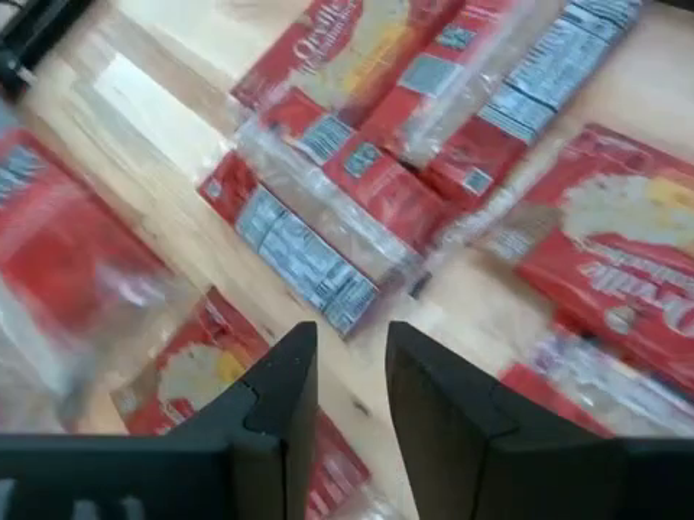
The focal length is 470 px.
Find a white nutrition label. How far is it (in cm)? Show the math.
Location: (327, 282)
Edges: (284, 281), (321, 240)
Size in the image = √((321 - 284)² + (281 - 240)²) = 55 px
Actual size ≈ 3.4 cm
Depth = focal length × actual size / size in the image = 470 × 3.4 / 55 = 29.1 cm
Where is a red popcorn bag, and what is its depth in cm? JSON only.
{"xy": [632, 233], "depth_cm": 22.4}
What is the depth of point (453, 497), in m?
0.069
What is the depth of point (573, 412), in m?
0.220
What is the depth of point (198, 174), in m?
0.374
